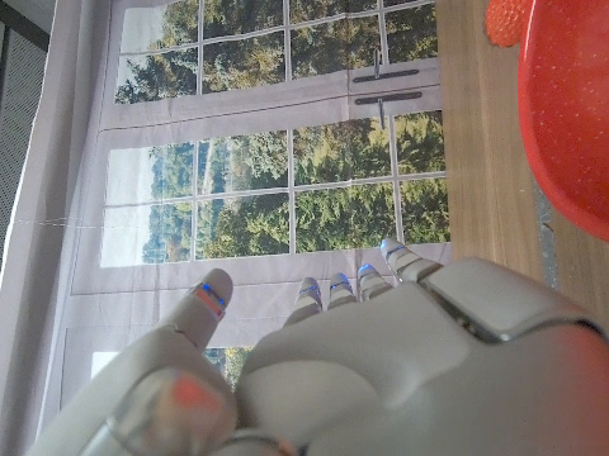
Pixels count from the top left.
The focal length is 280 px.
Query: How far is it from point (1, 203) over to point (8, 364)? [millimetres] Digits only.
Result: 918
Query: What depth would a depth sensor at the camera report for point (107, 151)? [millimetres] Digits only.
Result: 646
Query: i need the depth for point (376, 156)
[millimetres] Digits only.
Result: 521
Query: Is point (189, 221) nearer than 1000 mm to the camera or not?
Result: yes
